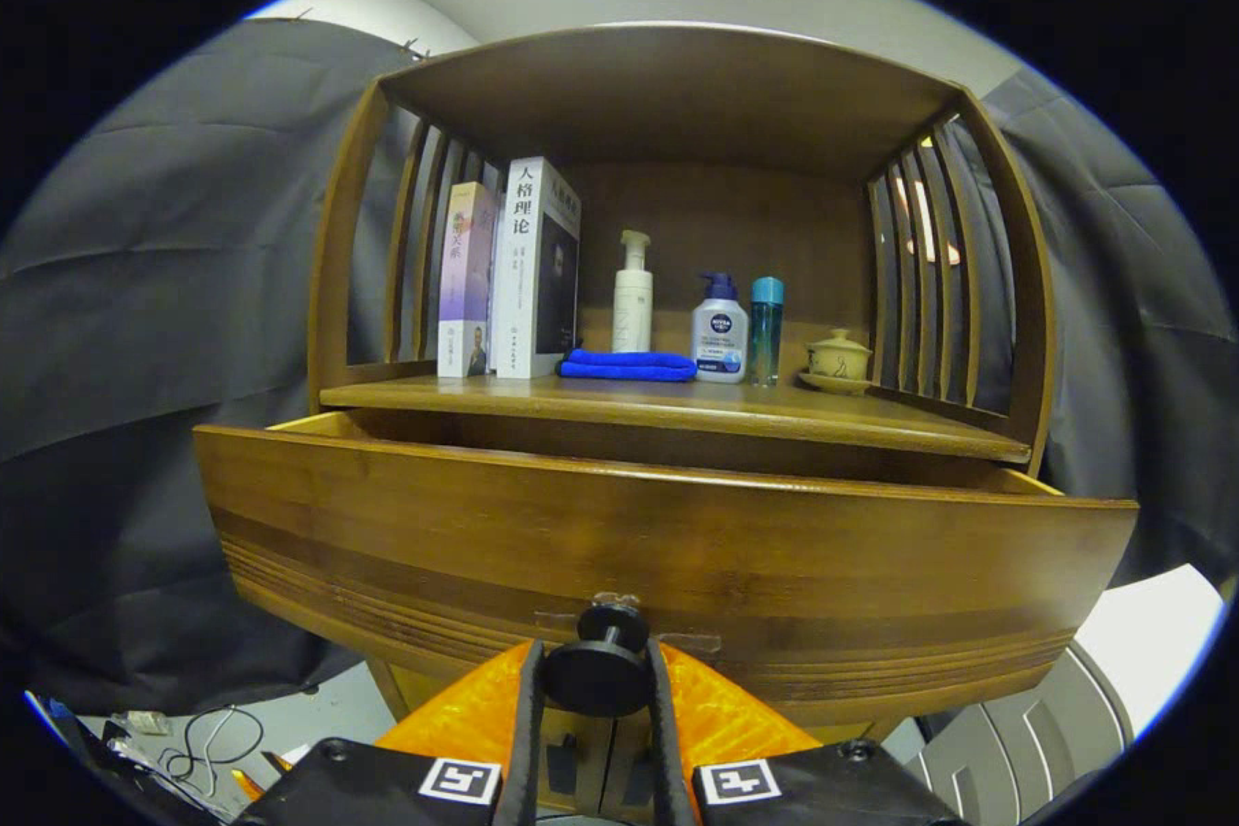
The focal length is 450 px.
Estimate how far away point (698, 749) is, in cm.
7.7
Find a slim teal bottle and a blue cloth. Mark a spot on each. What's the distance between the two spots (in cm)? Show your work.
Slim teal bottle: at (767, 289), depth ≈ 45.2 cm
Blue cloth: at (670, 367), depth ≈ 44.8 cm
Gap across the image ≈ 16.6 cm
Depth gap = 45.2 - 44.8 = 0.4 cm
Straight-line distance = sqrt(gap across the image^2 + depth gap^2) = sqrt(16.6^2 + 0.4^2) = 16.6 cm
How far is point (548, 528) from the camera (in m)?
0.161
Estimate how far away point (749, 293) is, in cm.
54.7
